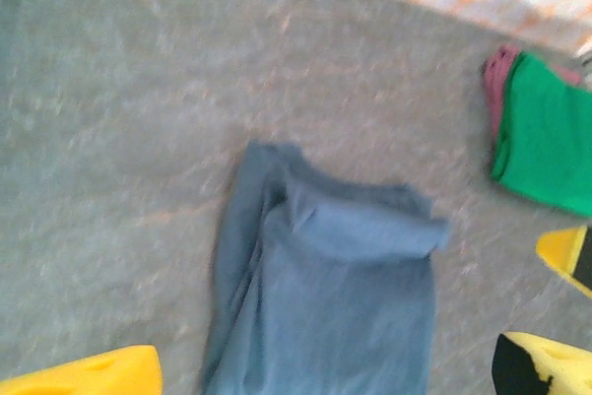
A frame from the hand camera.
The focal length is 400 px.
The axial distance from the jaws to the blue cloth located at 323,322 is 22 cm.
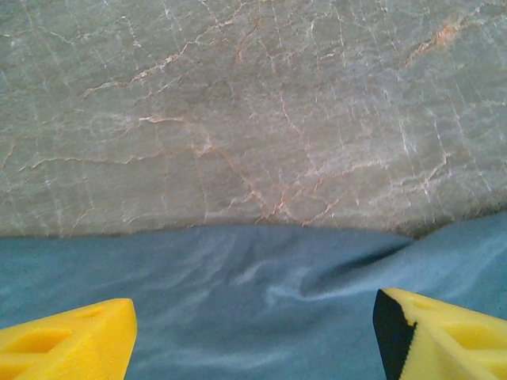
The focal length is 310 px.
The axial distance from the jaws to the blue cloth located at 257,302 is 6 cm.
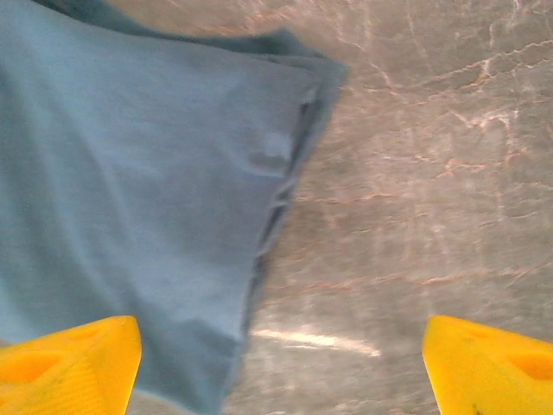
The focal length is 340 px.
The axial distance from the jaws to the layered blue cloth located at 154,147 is 12 cm.
